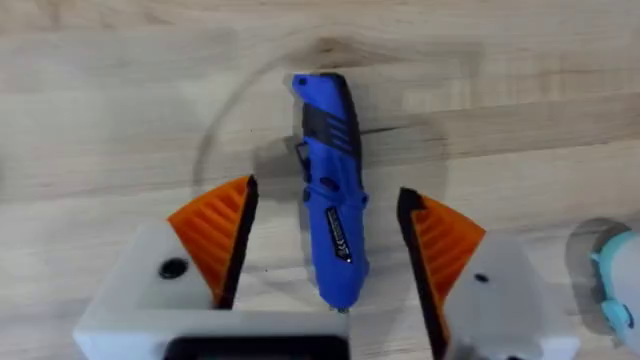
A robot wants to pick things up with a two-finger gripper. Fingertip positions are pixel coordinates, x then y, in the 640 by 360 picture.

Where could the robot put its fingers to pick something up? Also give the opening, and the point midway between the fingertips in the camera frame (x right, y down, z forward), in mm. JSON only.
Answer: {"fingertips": [[289, 196], [374, 183]], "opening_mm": 76, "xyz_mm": [7, 14, 322]}

